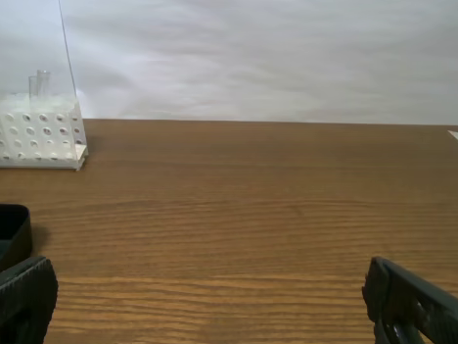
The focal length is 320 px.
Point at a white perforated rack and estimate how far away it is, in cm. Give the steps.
Pixel: (0, 130)
Edge pixels: (7, 95), (7, 167)
Apparent size = 167 − 95 = 72 px
Real size ≈ 10.1 cm
Depth = focal length × real size ÷ apparent size = 320 × 10.1 ÷ 72 = 44.9 cm
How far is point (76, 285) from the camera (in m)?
0.297
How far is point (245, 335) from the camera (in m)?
0.263
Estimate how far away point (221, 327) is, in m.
0.268
